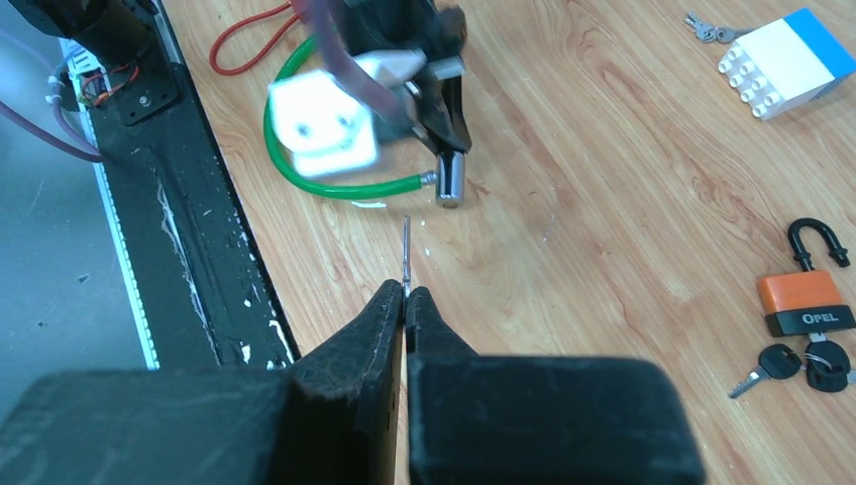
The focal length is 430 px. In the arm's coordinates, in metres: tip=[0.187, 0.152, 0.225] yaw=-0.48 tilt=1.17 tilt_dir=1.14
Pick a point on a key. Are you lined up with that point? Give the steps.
Key: pixel (828, 361)
Going straight down, the gripper lands at: (453, 335)
Error right in the picture ≈ 0.253 m
Error up in the picture ≈ -0.022 m
Picture right, in the arm's axes = (cos(yaw), sin(yaw)) = (cos(-0.48), sin(-0.48)) = (0.887, -0.462)
Picture up, in the arm's axes = (-sin(yaw), cos(yaw)) = (0.462, 0.887)
Move = error right × picture right + error up × picture up = 0.253 × (0.887, -0.462) + (-0.022) × (0.462, 0.887) = (0.214, -0.136) m
Target = tip + move = (0.187, 0.152) + (0.214, -0.136) = (0.401, 0.016) m
Length of the move = √(0.214² + (-0.136)²) = 0.254 m
Lined up (within 0.02 m)? 0.254 ≥ 0.02, so no
